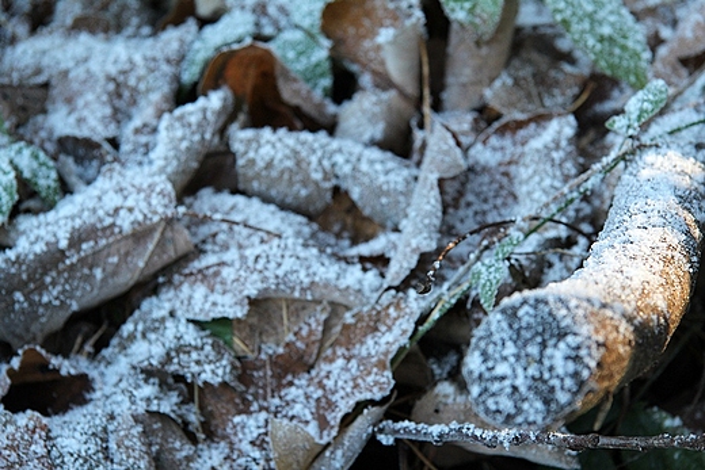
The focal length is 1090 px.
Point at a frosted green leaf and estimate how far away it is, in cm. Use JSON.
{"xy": [216, 41], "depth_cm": 36.1}
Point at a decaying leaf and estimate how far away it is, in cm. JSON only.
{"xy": [321, 172], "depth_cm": 33.0}
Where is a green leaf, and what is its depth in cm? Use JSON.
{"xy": [494, 271], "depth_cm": 28.4}
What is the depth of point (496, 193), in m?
0.327
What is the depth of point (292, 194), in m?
0.331
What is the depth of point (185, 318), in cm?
30.2
